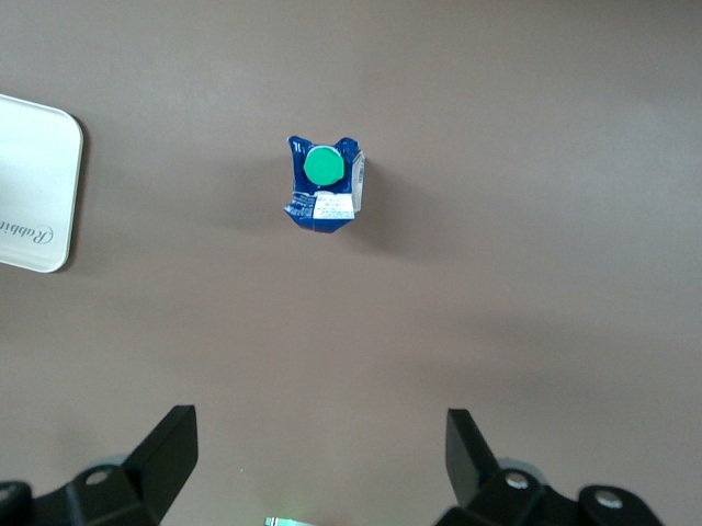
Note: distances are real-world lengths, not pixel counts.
**Please determine how far apart pixel [26, 304] and pixel [260, 141] are. Roughly is fine.**
41 centimeters

**Tell me if pixel [221, 413] is nearer to the camera than 34 centimeters. (yes/no)**
No

**Depth estimate for pixel [26, 304], please. Roughly is fine.**
60 centimeters

**Please give distance of pixel [103, 243] from pixel [221, 413]. Roughly is fine.**
29 centimeters

**Guess how far pixel [236, 186] is from the lens. Roughly is fine.**
56 centimeters

**Give me the direct distance from pixel [428, 370] to pixel [646, 233]. Roughly is fine.**
34 centimeters

